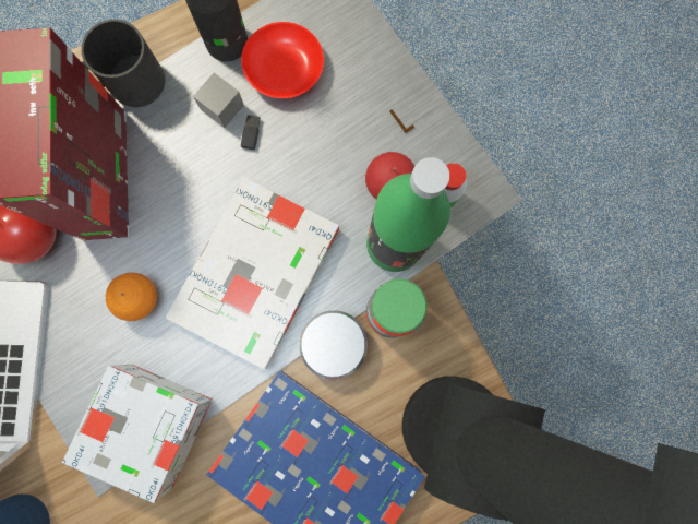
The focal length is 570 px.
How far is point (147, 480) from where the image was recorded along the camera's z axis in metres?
0.637

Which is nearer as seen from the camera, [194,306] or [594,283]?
[194,306]

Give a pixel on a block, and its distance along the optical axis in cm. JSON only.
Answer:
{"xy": [218, 99], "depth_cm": 74.5}

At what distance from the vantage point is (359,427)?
728 millimetres

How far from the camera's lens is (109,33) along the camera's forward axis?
732 millimetres

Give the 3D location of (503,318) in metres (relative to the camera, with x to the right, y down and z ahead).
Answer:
(0.369, 0.134, 1.371)

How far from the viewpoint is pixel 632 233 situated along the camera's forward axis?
4.623ft

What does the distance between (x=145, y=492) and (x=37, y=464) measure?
18.1cm

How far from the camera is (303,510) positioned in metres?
0.682

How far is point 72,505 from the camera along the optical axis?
708mm

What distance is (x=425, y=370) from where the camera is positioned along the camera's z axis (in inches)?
29.18

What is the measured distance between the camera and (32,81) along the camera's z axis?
569 mm

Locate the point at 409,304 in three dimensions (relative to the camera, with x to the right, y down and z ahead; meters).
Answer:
(0.068, 0.047, 0.641)

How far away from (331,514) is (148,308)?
332mm

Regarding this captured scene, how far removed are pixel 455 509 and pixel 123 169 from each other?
610mm

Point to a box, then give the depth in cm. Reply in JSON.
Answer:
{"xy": [60, 139], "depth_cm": 58.1}

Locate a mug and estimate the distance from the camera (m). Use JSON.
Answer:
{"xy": [118, 56], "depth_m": 0.780}

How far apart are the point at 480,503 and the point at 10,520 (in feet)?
1.685

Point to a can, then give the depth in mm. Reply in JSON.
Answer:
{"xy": [333, 345], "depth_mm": 707}

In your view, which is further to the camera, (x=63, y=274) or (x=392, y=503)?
(x=63, y=274)
